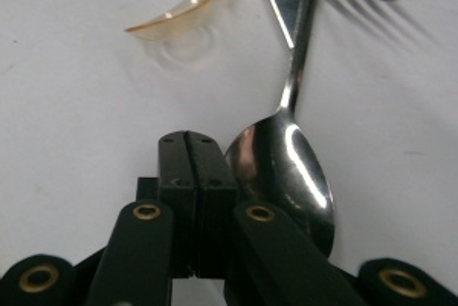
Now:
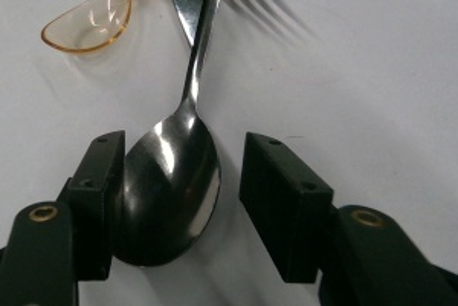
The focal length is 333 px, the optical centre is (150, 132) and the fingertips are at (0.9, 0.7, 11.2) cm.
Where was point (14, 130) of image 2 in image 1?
[108, 128]
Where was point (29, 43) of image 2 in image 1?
[121, 40]
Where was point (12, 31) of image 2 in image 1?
[104, 28]
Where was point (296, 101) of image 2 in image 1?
[414, 114]
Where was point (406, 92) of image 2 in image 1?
out of view
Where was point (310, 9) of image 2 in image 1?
[430, 11]
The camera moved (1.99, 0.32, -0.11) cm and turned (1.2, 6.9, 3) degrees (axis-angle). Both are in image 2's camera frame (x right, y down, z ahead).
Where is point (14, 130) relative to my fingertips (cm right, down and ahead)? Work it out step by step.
In image 1: (108, 128)
Lens distortion: small
Corrected for the turn = (108, 128) rotated by (-1.2, -6.9, -3) degrees = (66, 138)
Shift in x = 66 − 14 = 52 px
Pixels from centre = 66 − 150 = -84 px
Depth = (focal length × move right − pixels from centre × move ahead) / shift = (333 × 1.99 − (-84) × (-0.11)) / 52 = (662.67 − 9.24) / 52 = 653.43 / 52 = 12.6 cm
Right of the camera = (x − centre x) × depth / focal length = (14 − 150) × 12.6 / 333 = -5.1 cm
Down from the camera = (y − centre y) × depth / focal length = (130 − 132) × 12.6 / 333 = -0.1 cm
Offset = (right, down, depth) − fingertips = (-5.1, -0.1, 12.6) − (0.9, 0.7, 11.2) = (-6.0, -0.8, 1.4) cm
If I closed now, would that point be between the fingertips? no
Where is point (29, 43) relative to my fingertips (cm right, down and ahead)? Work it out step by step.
In image 1: (121, 40)
Lens distortion: small
Corrected for the turn = (121, 40) rotated by (-1.2, -6.9, -3) degrees = (76, 49)
Shift in x = 76 − 29 = 47 px
Pixels from centre = 76 − 150 = -74 px
Depth = (focal length × move right − pixels from centre × move ahead) / shift = (333 × 1.99 − (-74) × (-0.11)) / 47 = (662.67 − 8.14) / 47 = 654.53 / 47 = 13.9 cm
Right of the camera = (x − centre x) × depth / focal length = (29 − 150) × 13.9 / 333 = -5.1 cm
Down from the camera = (y − centre y) × depth / focal length = (43 − 132) × 13.9 / 333 = -3.7 cm
Offset = (right, down, depth) − fingertips = (-5.1, -3.7, 13.9) − (0.9, 0.7, 11.2) = (-6.0, -4.4, 2.7) cm
If I closed now, would that point be between the fingertips? no
